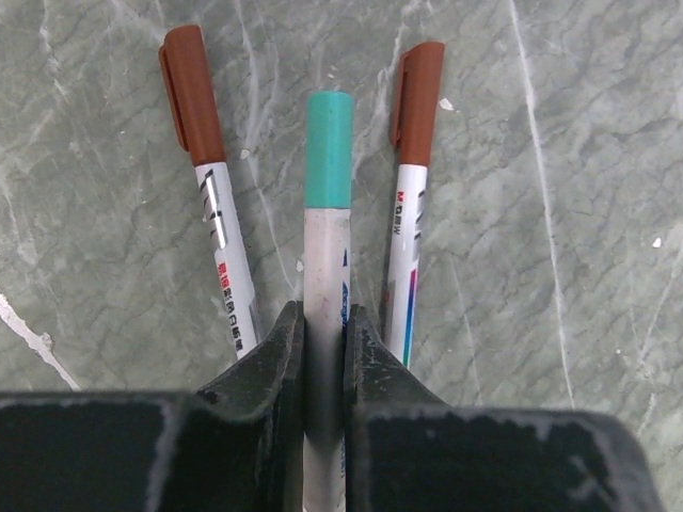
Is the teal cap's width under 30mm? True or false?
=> true
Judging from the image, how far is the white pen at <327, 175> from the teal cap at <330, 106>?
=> ~17mm
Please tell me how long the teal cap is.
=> ~29mm
